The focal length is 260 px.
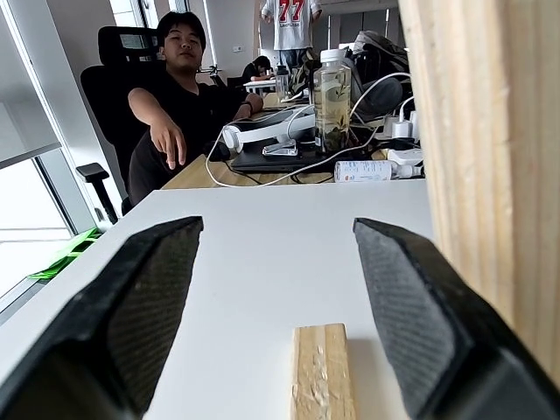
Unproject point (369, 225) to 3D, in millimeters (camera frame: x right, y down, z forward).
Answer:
(31, 3, 90)

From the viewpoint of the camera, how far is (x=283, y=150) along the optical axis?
23.59 inches

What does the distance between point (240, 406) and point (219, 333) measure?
62 mm

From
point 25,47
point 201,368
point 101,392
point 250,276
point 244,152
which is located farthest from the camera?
point 25,47

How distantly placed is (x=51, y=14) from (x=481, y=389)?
5.551ft

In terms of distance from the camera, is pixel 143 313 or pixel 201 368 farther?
pixel 201 368

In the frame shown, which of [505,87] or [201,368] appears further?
[201,368]

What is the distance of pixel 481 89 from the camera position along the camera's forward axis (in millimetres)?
60

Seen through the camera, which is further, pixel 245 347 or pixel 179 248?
pixel 245 347

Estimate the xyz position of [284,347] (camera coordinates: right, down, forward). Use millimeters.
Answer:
(5, 102, 206)

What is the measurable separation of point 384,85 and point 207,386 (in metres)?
0.69

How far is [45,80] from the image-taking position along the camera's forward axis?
48.01 inches

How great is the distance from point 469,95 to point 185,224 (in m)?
0.09

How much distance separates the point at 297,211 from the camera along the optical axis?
1.336ft

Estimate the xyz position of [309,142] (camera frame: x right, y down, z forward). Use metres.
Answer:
(0.073, -0.179, 0.628)

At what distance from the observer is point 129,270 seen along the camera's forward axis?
0.06 metres

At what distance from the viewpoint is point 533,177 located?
62 mm

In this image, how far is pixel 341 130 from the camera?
536 mm

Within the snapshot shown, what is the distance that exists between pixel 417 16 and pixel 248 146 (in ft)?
2.09

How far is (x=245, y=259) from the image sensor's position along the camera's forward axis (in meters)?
0.31

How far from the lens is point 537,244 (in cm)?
7.0

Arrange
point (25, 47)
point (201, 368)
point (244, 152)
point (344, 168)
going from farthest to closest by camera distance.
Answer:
point (25, 47) > point (244, 152) > point (344, 168) > point (201, 368)

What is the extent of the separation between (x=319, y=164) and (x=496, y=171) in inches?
18.97
